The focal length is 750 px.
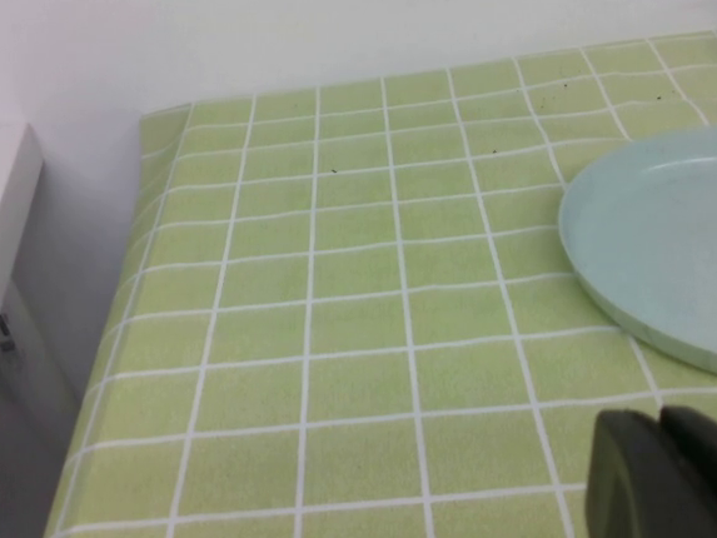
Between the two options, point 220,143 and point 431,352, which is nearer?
point 431,352

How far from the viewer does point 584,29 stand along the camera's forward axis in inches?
22.67

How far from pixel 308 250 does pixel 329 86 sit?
0.696 feet

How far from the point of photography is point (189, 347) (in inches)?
14.91

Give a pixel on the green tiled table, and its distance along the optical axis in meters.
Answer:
[333,339], 0.370 meters

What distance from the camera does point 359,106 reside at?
0.56 metres

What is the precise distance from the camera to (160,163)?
559mm

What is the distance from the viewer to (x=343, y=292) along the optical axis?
15.64 inches

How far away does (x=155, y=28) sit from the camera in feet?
1.85

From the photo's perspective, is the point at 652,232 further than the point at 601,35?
No

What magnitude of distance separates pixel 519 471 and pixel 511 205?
0.602 ft

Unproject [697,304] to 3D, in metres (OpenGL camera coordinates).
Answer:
(0.158, -0.017, -0.357)

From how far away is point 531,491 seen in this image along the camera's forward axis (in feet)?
0.96

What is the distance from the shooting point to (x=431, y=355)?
35.3cm

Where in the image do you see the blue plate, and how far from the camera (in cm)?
(682, 264), 38.0 cm

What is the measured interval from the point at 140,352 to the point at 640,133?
33.1 centimetres

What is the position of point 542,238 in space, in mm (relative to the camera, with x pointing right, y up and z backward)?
(100, 17, -412)

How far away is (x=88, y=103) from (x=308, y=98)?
17.7cm

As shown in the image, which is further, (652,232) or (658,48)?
(658,48)
